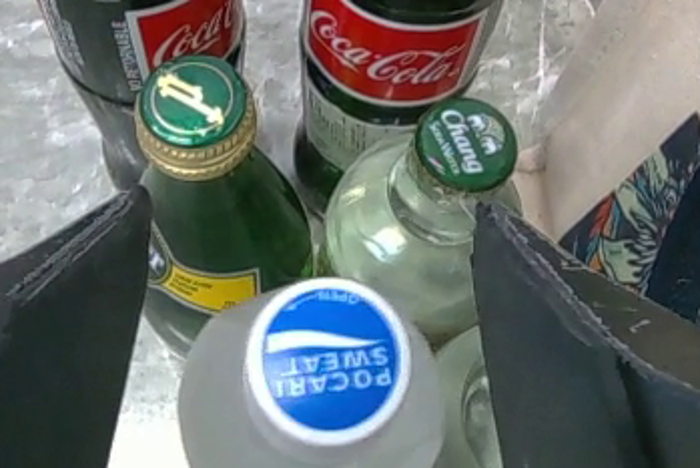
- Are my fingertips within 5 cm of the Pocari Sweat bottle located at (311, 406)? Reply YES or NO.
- YES
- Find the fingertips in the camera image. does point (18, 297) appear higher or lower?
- Point (18, 297) is lower in the camera image.
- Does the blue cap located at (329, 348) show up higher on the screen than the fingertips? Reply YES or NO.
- NO.
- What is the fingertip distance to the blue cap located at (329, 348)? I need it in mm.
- I'd put it at 25 mm.
